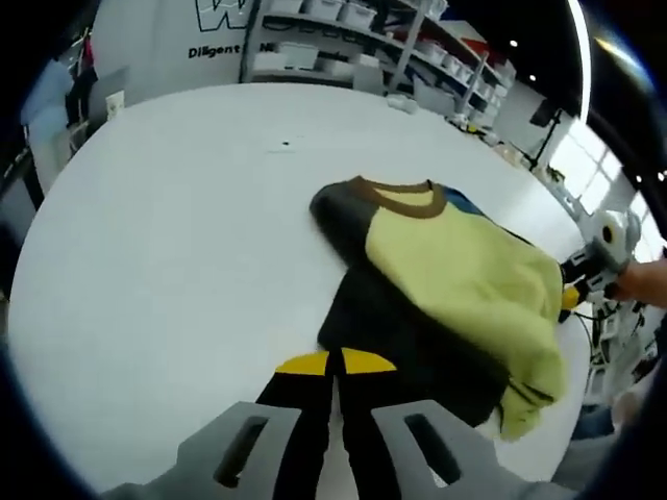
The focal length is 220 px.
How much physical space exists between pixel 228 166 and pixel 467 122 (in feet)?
3.885

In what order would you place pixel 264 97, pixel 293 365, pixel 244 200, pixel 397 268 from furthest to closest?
pixel 264 97, pixel 244 200, pixel 397 268, pixel 293 365

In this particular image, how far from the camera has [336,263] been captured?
170 millimetres

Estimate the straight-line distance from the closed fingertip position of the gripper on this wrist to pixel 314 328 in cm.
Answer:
1.5

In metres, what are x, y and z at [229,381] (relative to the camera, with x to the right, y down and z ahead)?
(-0.061, 0.075, 0.097)

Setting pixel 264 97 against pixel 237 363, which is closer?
pixel 237 363

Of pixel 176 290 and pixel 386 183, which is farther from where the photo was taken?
pixel 386 183

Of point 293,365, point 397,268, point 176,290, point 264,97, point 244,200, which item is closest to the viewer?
point 293,365

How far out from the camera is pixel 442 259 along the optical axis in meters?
0.188

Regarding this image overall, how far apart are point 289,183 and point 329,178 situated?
1.94 inches

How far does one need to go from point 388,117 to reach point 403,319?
2.000 ft

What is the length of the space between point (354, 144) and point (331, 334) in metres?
0.305

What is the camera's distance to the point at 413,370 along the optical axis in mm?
123

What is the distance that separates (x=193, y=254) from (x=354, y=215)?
13.3cm

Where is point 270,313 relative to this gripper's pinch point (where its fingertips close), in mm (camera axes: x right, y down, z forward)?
(-40, -10, 8)

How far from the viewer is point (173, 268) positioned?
129 mm

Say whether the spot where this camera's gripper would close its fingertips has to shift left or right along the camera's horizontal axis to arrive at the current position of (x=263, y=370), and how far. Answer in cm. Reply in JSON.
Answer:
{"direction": "left", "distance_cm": 4.0}

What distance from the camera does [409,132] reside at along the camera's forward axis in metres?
0.484

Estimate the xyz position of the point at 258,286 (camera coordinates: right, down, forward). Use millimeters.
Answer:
(-53, 25, 141)

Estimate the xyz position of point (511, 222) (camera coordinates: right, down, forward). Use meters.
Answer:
(0.334, -0.052, 0.329)

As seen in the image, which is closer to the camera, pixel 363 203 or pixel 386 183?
pixel 363 203

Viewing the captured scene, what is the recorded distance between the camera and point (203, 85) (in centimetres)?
144.2

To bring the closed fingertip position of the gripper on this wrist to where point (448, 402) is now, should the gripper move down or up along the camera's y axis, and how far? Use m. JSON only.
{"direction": "down", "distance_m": 0.053}

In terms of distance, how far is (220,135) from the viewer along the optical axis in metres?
0.266

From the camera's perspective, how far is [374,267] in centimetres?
16.5

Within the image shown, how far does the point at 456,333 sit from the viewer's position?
0.127m

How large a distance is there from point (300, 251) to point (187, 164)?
0.191 meters
